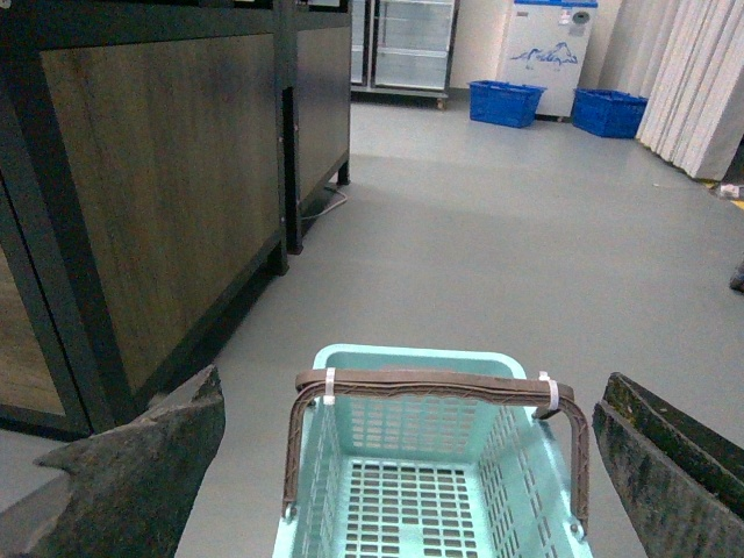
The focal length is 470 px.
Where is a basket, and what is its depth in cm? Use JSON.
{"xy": [407, 470], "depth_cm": 69.5}
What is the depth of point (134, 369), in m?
0.64
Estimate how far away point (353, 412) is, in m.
0.67
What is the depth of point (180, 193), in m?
0.71
